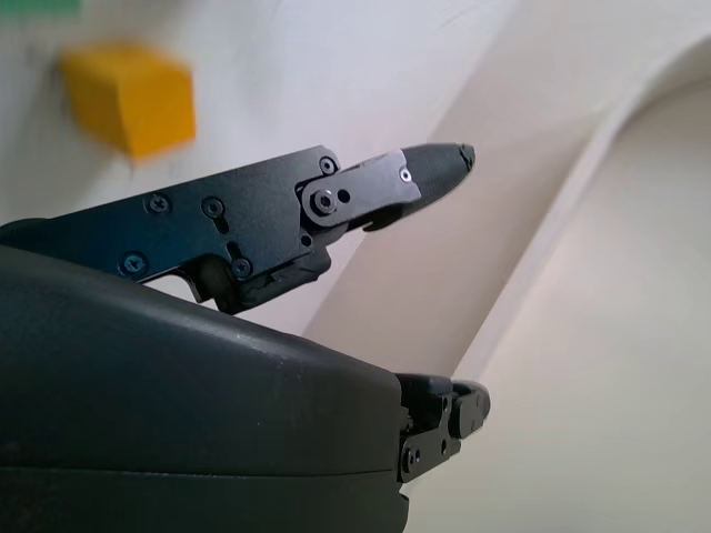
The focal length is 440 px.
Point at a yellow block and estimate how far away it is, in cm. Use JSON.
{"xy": [131, 98], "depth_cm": 22.4}
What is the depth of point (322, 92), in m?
0.437
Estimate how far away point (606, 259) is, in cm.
74.3
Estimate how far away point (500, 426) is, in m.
0.705
